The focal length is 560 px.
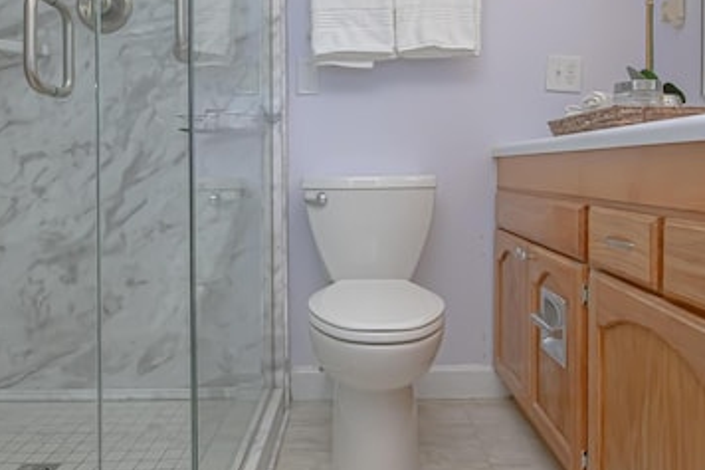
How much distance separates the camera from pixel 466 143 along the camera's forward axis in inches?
72.0

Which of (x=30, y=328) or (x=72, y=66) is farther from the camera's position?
(x=30, y=328)

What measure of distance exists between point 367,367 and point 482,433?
64 centimetres

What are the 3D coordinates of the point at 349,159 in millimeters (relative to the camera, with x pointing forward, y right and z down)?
(1820, -8, -253)

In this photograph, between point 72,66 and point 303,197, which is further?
point 303,197

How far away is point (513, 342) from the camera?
5.40 ft

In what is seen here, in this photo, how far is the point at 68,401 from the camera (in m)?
1.77

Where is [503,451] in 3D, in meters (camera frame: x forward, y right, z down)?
(1.57, 0.41, 0.57)

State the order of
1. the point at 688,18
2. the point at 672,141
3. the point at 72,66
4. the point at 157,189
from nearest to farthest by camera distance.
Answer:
the point at 672,141 < the point at 157,189 < the point at 72,66 < the point at 688,18

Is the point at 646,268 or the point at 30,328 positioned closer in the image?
the point at 646,268

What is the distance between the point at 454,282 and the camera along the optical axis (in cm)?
189

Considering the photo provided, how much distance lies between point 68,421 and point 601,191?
154 centimetres

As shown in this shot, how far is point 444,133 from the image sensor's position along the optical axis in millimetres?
1820

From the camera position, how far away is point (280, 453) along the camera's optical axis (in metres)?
1.58

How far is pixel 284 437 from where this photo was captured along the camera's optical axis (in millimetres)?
1671

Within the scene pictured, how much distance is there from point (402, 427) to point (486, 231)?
768 millimetres

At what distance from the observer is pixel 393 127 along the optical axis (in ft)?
5.94

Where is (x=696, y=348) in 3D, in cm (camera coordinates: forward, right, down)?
(76, 46, 15)

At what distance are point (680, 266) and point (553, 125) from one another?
73 cm

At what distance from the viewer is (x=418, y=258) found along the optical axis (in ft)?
5.72

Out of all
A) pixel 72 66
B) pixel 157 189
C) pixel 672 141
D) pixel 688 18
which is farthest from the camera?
pixel 688 18

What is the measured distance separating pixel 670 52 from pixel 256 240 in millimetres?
1421

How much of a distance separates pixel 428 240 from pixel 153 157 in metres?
1.01
